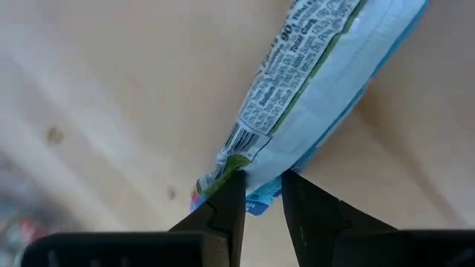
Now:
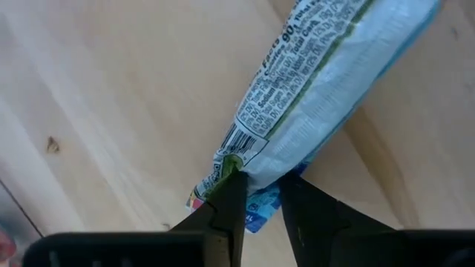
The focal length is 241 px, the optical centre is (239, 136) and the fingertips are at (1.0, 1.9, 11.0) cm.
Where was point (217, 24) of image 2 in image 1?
out of view
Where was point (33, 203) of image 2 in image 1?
[53, 191]
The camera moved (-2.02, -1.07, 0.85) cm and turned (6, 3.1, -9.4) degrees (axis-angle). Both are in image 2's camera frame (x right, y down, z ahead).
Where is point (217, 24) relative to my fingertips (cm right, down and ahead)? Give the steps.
Match in image 1: out of view, so can't triangulate
Depth by eye ≈ 9.0 cm
Right of the camera = (x − centre x) × depth ÷ focal length = (217 − 239) × 9.0 ÷ 241 = -0.8 cm
Down from the camera = (y − centre y) × depth ÷ focal length = (24 − 136) × 9.0 ÷ 241 = -4.2 cm
Offset = (right, down, depth) − fingertips = (-0.8, -4.2, 9.0) − (1.0, 1.9, 11.0) = (-1.8, -6.1, -2.0) cm
Would closing now pinch that exact spot? no
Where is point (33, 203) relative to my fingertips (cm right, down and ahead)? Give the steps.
Match in image 1: (53, 191)
Lens distortion: small
Corrected for the turn = (53, 191) rotated by (-6, -3.1, 9.4) degrees = (17, 186)
Shift in y = 186 − 203 = -17 px
Pixels from centre = 186 − 136 = 50 px
Depth = (focal length × move down − pixels from centre × move ahead) ÷ shift = (241 × (-1.07) − 50 × 0.85) ÷ (-17) = (-257.87 − 42.5) ÷ (-17) = -300.37 ÷ (-17) = 17.7 cm
Right of the camera ≈ -15.4 cm
Down from the camera ≈ 5.0 cm
Offset = (right, down, depth) − fingertips = (-15.4, 5.0, 17.7) − (1.0, 1.9, 11.0) = (-16.4, 3.1, 6.7) cm
Would closing now pinch that exact spot? no
